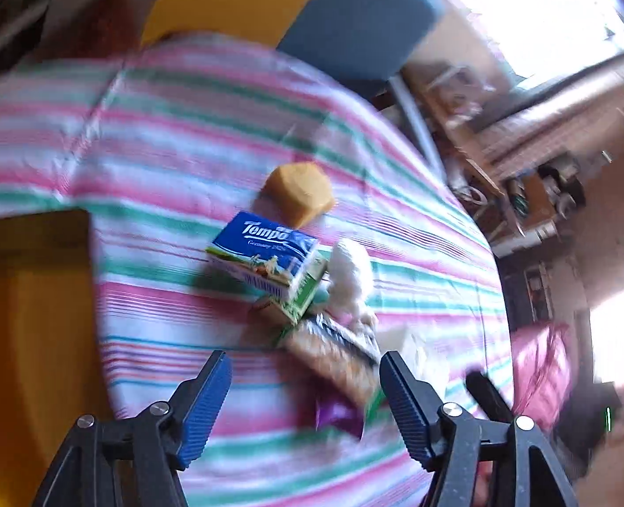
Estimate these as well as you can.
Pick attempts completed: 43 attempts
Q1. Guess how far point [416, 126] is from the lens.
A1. Approx. 645 millimeters.

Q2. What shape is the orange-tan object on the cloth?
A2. Chunky block with angled sides

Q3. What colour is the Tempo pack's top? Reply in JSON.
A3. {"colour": "blue"}

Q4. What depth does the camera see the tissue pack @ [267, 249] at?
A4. Approx. 194 millimeters.

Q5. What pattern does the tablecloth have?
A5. The tablecloth has stripes in several colours.

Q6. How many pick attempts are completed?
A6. 43 pick attempts are completed.

